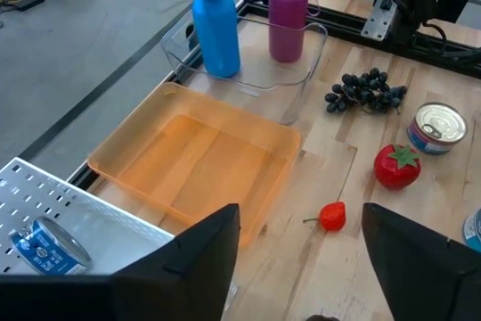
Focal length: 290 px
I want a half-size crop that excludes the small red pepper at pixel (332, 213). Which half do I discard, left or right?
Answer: Right.
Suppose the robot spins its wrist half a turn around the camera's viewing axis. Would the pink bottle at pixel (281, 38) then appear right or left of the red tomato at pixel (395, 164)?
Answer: Right.
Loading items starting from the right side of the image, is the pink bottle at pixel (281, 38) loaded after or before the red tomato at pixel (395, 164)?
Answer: After.
